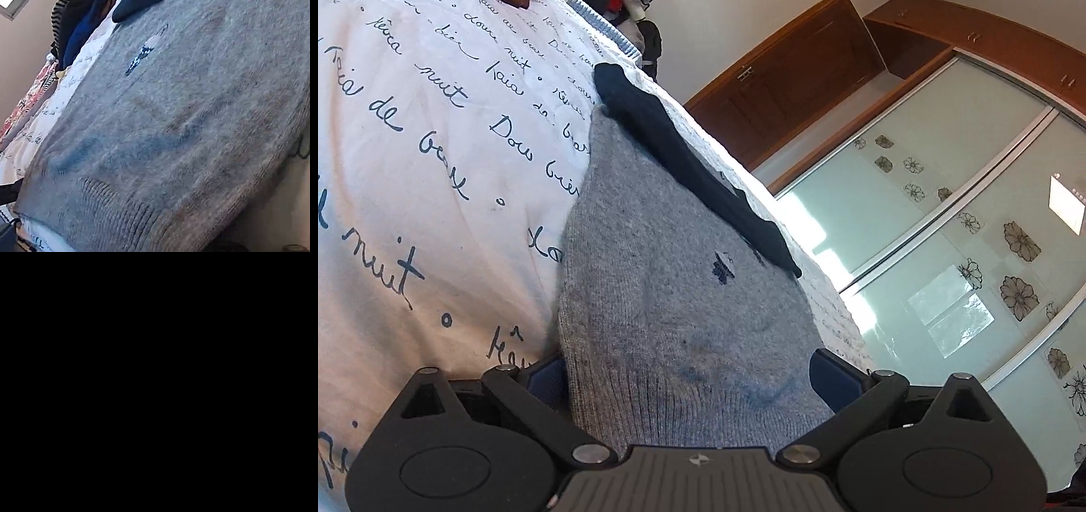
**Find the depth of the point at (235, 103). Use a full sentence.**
The point at (235, 103) has a depth from the camera of 167mm.

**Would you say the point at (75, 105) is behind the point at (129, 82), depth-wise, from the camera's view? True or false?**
True.

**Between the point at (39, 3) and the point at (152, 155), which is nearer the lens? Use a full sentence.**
The nearer to the camera, of the point at (152, 155) and the point at (39, 3), is the point at (152, 155).

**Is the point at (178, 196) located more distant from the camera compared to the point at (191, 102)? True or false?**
False.

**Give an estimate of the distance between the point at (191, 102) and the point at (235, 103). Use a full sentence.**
The real-world distance between the point at (191, 102) and the point at (235, 103) is approximately 40mm.

